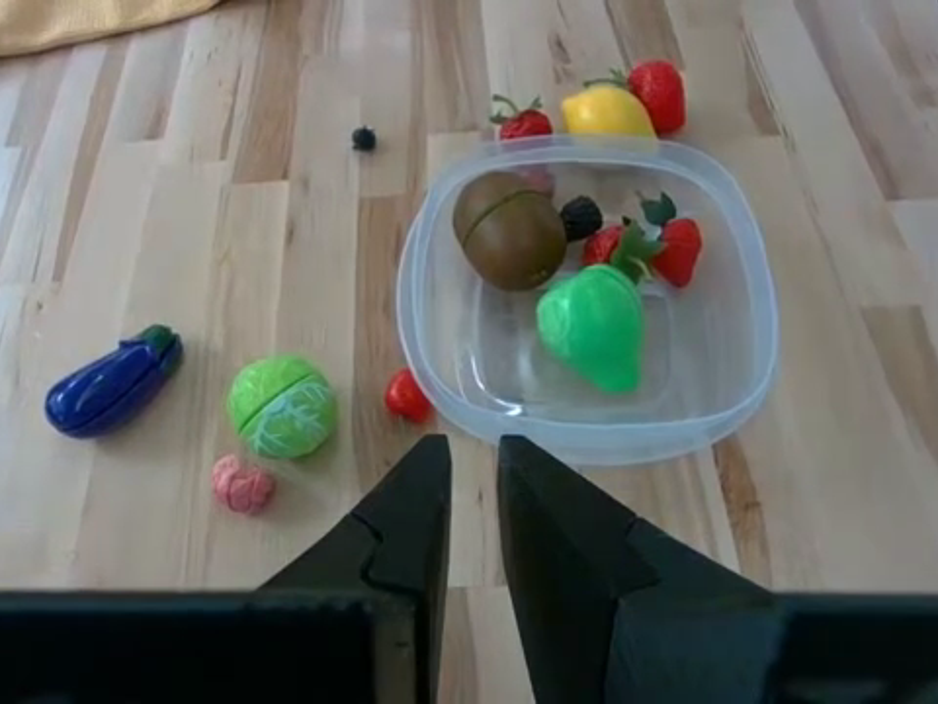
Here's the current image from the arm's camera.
Question: An arrow drawn on the photo from the purple eggplant to the brown kiwi points which way horizontally, right or left?
Answer: right

Question: If the robot turns its camera a little to the left, does the purple eggplant move toward the middle of the view?
Answer: yes

Question: Supposing the image were spun a quarter turn twice, would the red strawberry at x=675, y=249 lie to the left or right of the small red berry at x=407, y=397?
Answer: left

Question: A hand reaching in from which edge of the photo is more likely to knock the red strawberry at x=675, y=249, right or left?
Answer: right

Question: If a cloth were dragged sideways across the view toward the right, which would be the final one it met, the small red berry at x=407, y=397 or the dark berry at x=581, y=216?
Answer: the dark berry

Question: Suppose the picture were reflected as in a mirror. Where would the gripper sit relative to the dark berry at x=581, y=216, left or right?
Answer: right

